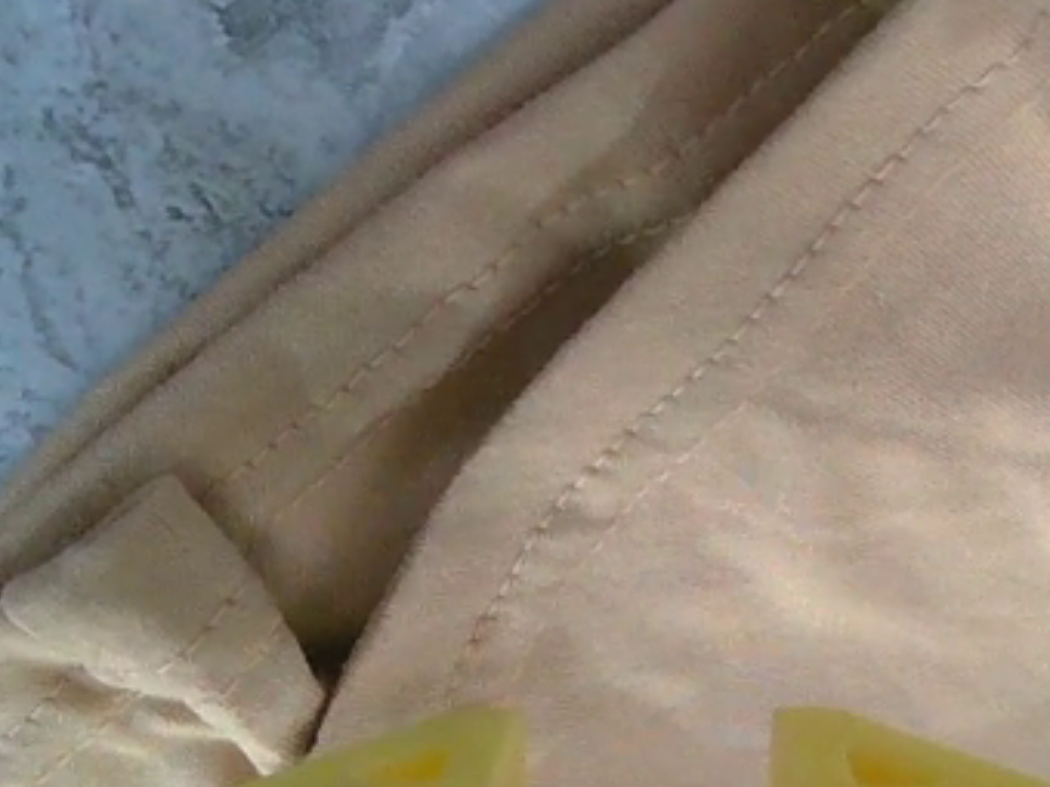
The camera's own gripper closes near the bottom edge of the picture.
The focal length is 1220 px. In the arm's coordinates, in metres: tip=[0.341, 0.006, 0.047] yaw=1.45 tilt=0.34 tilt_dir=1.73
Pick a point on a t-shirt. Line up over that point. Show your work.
T-shirt: at (955, 381)
Where the gripper would land: (559, 594)
Error right in the image ≈ 0.038 m
Error up in the image ≈ 0.020 m
Image right, in the arm's axes = (cos(yaw), sin(yaw)) = (cos(1.45), sin(1.45)) = (0.121, 0.993)
Image up, in the arm's axes = (-sin(yaw), cos(yaw)) = (-0.993, 0.121)
Move = error right × image right + error up × image up = 0.038 × (0.121, 0.993) + 0.020 × (-0.993, 0.121) = (-0.015, 0.040) m
New position = tip + move = (0.341, 0.006) + (-0.015, 0.040) = (0.326, 0.046) m
Length of the move = √((-0.015)² + 0.040²) = 0.043 m
Lined up to begin with (within 0.02 m)? 0.043 ≥ 0.02, so no
